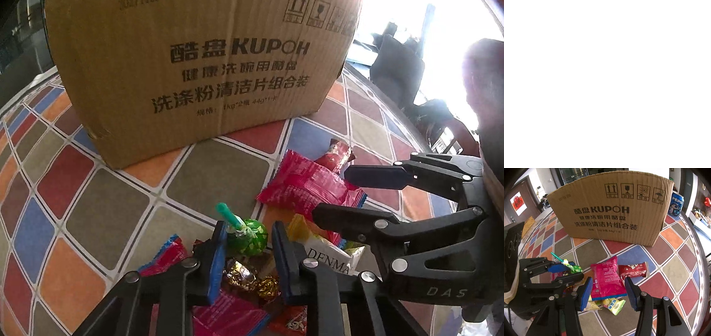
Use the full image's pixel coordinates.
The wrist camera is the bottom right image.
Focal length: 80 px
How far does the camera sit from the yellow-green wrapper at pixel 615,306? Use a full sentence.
In this image, the depth of the yellow-green wrapper at pixel 615,306 is roughly 11 cm.
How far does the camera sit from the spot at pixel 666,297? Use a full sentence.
In this image, the depth of the spot at pixel 666,297 is roughly 6 cm.
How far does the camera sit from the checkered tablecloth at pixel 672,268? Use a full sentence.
In this image, the depth of the checkered tablecloth at pixel 672,268 is roughly 13 cm.
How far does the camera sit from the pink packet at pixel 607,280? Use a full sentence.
In this image, the depth of the pink packet at pixel 607,280 is roughly 11 cm.
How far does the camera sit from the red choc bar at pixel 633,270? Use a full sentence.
In this image, the depth of the red choc bar at pixel 633,270 is roughly 13 cm.
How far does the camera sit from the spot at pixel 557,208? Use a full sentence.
In this image, the depth of the spot at pixel 557,208 is roughly 12 cm.
